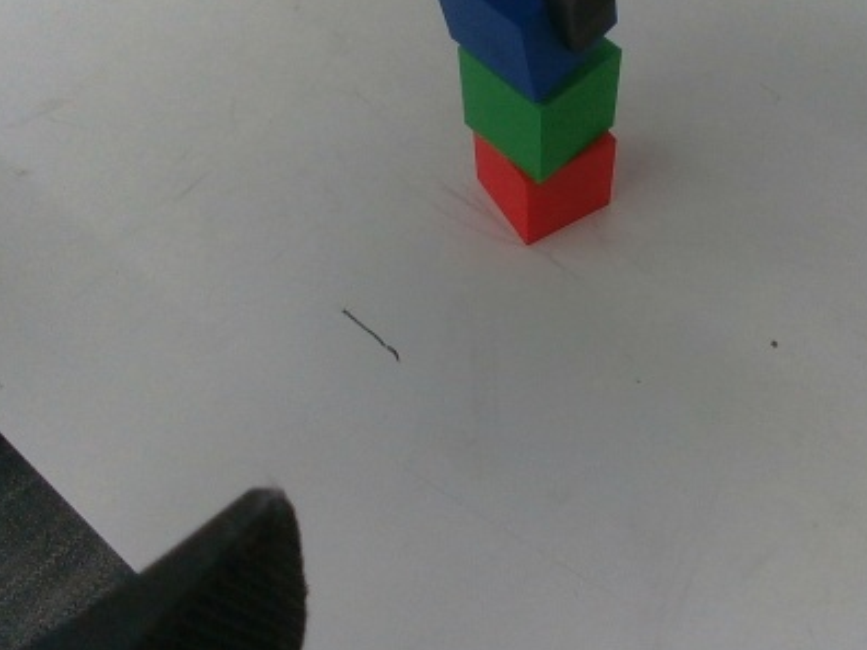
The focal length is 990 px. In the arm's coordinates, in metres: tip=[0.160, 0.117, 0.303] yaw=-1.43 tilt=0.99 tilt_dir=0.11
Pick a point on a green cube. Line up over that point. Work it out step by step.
Green cube: at (546, 130)
Going straight down, the gripper lands: below the picture
Error right in the picture ≈ -0.001 m
Error up in the picture ≈ 0.255 m
Picture right, in the arm's axes = (cos(yaw), sin(yaw)) = (cos(-1.43), sin(-1.43)) = (0.140, -0.990)
Picture up, in the arm's axes = (-sin(yaw), cos(yaw)) = (0.990, 0.140)
Move = error right × picture right + error up × picture up = -0.001 × (0.140, -0.990) + 0.255 × (0.990, 0.140) = (0.252, 0.037) m
Goal = tip + move = (0.160, 0.117) + (0.252, 0.037) = (0.412, 0.154) m
Distance to move = √(0.252² + 0.037²) = 0.255 m
Lined up before moving (within 0.02 m)? 0.255 ≥ 0.02, so no
